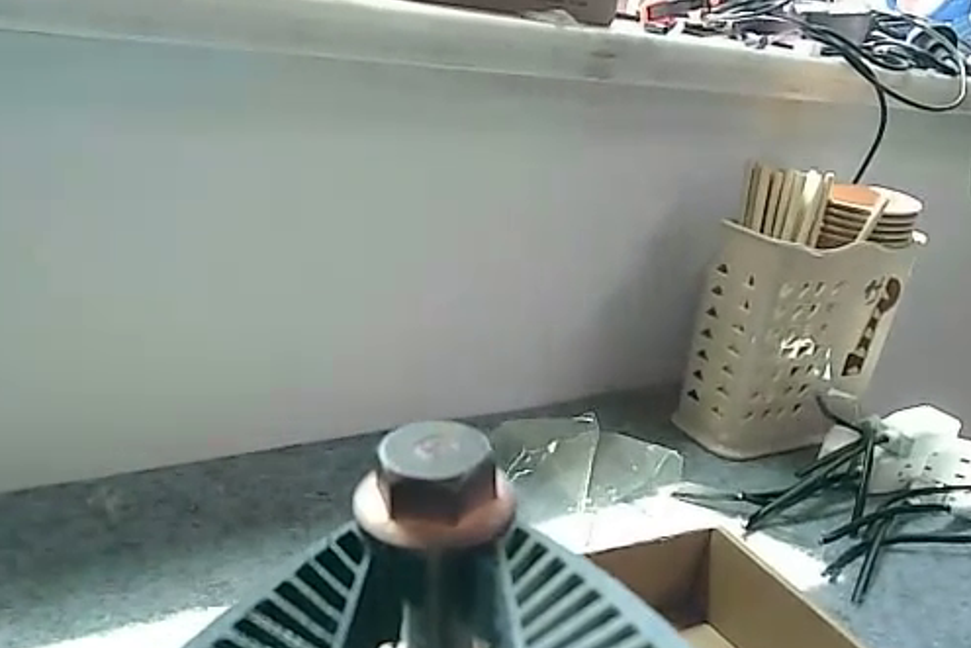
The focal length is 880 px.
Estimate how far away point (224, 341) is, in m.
0.51
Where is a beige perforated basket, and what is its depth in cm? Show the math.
Location: (795, 318)
Edges: (752, 457), (818, 252)
Apparent size = √((818 - 752)² + (457 - 252)²) = 215 px
Physical size ≈ 15.4 cm
Distance from the camera = focal length · physical size / apparent size = 880 · 15.4 / 215 = 63.0 cm
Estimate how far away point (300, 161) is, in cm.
49.1
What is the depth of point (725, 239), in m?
0.60
